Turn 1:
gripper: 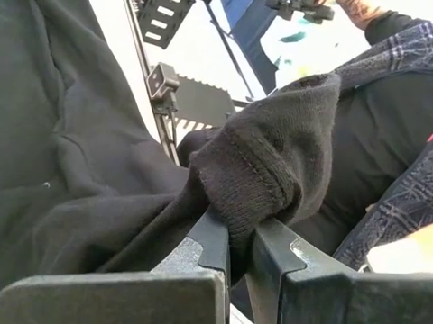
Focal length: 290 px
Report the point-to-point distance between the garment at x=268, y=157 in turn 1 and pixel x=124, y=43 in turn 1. 19.6 inches
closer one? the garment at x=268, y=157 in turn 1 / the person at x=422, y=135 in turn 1 the garment
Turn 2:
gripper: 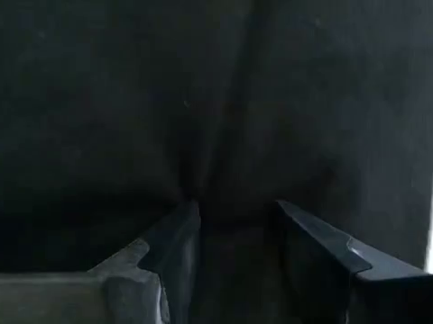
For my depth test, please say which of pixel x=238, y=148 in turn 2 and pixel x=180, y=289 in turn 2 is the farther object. pixel x=238, y=148 in turn 2
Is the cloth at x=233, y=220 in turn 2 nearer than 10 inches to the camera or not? yes
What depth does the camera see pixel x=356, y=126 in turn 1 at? 29.9 inches
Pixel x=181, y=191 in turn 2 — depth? 4.0 inches
